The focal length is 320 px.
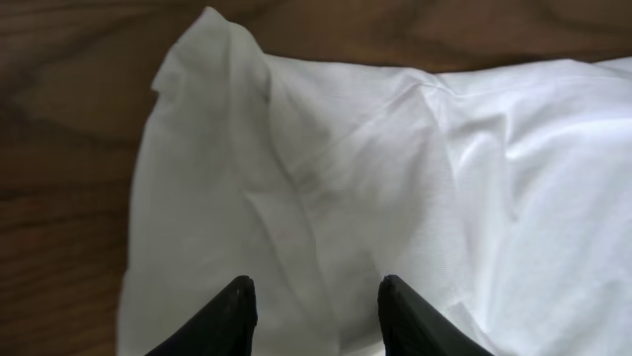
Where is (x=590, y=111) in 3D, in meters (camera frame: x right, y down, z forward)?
(0.144, -0.036, 0.168)

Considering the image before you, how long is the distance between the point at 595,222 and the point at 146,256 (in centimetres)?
22.2

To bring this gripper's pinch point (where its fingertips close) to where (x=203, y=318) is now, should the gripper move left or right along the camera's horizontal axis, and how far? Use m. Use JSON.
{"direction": "left", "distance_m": 0.023}

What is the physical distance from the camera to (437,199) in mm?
154

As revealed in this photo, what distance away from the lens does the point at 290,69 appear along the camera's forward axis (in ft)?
0.531

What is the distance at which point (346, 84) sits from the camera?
0.160 meters

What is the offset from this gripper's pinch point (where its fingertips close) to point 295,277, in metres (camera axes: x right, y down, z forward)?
(-0.009, 0.010, 0.048)

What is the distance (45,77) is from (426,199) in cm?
18.8

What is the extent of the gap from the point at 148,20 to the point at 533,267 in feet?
0.752

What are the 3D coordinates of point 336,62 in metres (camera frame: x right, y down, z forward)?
(0.009, -0.060, 0.166)

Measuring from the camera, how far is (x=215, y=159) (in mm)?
149

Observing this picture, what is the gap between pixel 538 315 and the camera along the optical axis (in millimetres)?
154

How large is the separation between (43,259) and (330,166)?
0.129m

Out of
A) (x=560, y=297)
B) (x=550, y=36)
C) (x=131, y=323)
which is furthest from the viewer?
(x=550, y=36)

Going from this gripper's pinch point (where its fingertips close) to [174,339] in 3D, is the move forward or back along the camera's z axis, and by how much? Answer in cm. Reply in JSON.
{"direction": "back", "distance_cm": 3.6}

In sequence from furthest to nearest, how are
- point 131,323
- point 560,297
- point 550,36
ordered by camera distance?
point 550,36 > point 560,297 > point 131,323

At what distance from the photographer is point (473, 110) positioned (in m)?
0.165

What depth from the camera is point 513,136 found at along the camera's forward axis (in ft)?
0.536

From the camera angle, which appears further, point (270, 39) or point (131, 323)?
point (270, 39)

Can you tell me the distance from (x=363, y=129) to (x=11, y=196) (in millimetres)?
158

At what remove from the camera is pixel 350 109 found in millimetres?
156

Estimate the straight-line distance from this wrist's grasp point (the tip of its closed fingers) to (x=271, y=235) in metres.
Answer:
0.055

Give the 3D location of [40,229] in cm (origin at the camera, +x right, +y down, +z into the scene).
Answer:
(-11.9, 2.2, 13.6)

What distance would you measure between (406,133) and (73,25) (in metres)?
0.171

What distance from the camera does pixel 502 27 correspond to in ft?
0.606

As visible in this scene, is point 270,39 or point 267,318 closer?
point 267,318

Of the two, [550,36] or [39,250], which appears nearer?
[39,250]
